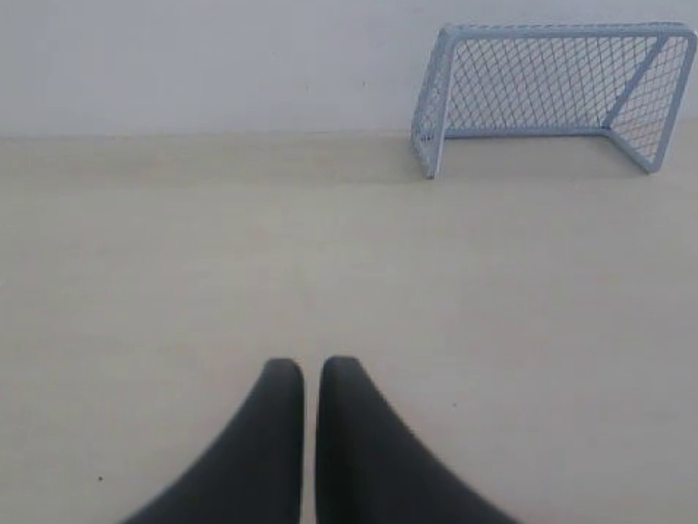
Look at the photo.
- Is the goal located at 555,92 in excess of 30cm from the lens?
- yes
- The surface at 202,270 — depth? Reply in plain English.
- The camera is separated from the surface at 202,270 by 48.7cm.
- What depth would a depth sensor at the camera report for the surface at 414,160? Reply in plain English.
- In camera coordinates, the surface at 414,160 has a depth of 64.7cm.
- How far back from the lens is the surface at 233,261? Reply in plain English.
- The surface at 233,261 appears at a camera distance of 49.7cm.
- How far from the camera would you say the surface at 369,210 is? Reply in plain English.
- Relative to the camera, the surface at 369,210 sits at a depth of 56.6cm.
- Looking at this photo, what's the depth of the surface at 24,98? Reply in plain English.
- In camera coordinates, the surface at 24,98 has a depth of 63.2cm.
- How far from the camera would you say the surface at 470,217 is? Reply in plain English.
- The camera sees the surface at 470,217 at a depth of 56.3cm.
